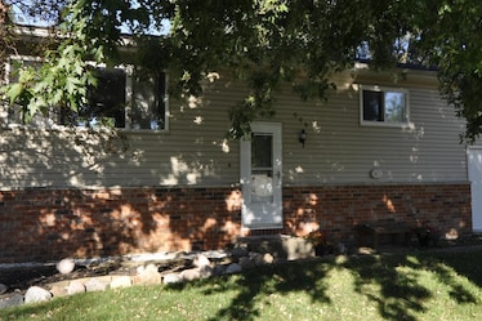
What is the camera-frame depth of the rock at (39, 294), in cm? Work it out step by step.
Opposite edges: (23, 297), (52, 294)
True size across the line of sight ≈ 33.8 cm
Size in pixels = √((52 - 23)² + (297 - 294)²) = 29 px
Focal length ≈ 490 px
Distance = focal length · true size / size in pixels = 490 · 33.8 / 29 = 571.1 cm
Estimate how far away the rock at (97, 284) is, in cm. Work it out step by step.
Opposite edges: (84, 284), (110, 282)
True size across the line of sight ≈ 32.7 cm
Size in pixels = √((110 - 84)² + (284 - 282)²) = 26 px
Distance = focal length · true size / size in pixels = 490 · 32.7 / 26 = 616.3 cm
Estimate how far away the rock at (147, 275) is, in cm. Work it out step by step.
Opposite edges: (133, 278), (161, 278)
True size across the line of sight ≈ 37.8 cm
Size in pixels = 161 - 133 = 28 px
Distance = focal length · true size / size in pixels = 490 · 37.8 / 28 = 661.5 cm
